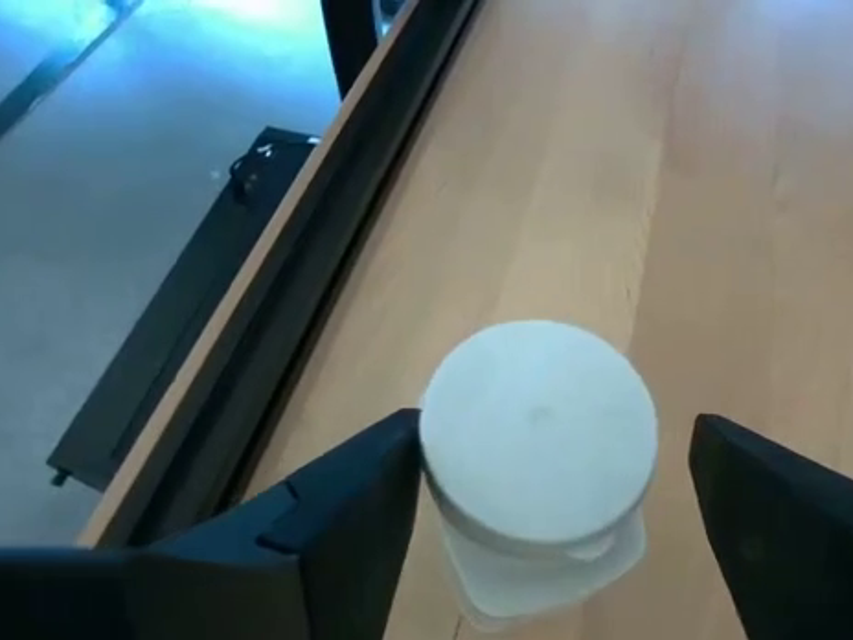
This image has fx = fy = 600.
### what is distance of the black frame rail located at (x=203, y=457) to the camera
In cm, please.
15.6 cm from the camera.

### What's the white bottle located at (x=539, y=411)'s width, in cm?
About 3.5 cm, judging by the image.

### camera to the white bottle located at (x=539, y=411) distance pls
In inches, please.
Maybe 3.7 in.

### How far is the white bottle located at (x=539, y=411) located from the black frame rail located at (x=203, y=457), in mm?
Around 108 mm.

